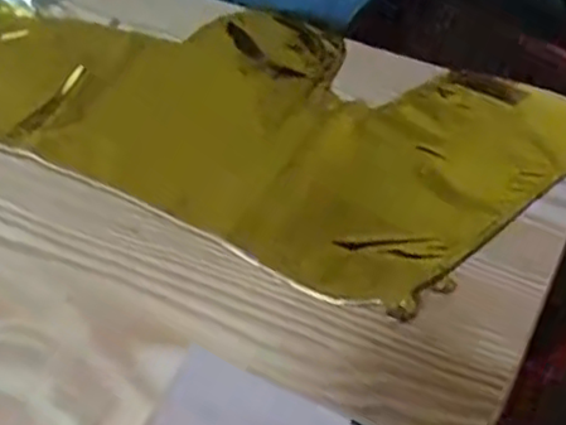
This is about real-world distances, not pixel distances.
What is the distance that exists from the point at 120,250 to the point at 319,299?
0.366 feet

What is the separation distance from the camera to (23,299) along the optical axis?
1.349 ft

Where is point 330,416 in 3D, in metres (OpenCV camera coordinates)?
(0.018, 0.078, 0.291)

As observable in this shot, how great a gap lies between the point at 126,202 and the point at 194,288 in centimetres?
7.5

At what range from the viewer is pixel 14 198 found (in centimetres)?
46.1

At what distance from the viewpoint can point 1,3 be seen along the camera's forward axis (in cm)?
58.7

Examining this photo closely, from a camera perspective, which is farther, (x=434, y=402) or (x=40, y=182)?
(x=40, y=182)

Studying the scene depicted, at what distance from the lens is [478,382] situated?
0.364 metres

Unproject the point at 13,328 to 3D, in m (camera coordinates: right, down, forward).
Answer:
(-0.131, 0.058, 0.399)

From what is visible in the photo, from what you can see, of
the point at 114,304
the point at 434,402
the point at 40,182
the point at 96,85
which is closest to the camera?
the point at 434,402

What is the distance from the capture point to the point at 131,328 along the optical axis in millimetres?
396

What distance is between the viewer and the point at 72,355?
1.272 feet

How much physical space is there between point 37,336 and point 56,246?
57 millimetres

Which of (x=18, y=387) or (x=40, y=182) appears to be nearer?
(x=18, y=387)

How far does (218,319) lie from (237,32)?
0.813 ft

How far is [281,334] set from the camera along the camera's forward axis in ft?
1.276

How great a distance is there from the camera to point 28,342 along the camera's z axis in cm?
39.3

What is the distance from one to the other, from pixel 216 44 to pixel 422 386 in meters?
0.309

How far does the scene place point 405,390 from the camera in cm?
36.3

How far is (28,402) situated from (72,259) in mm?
84

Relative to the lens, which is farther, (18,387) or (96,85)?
(96,85)

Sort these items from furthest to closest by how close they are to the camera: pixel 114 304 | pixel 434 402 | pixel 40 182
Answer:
pixel 40 182 > pixel 114 304 > pixel 434 402

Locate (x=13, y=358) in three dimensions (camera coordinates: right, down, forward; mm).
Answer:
(-127, 71, 387)
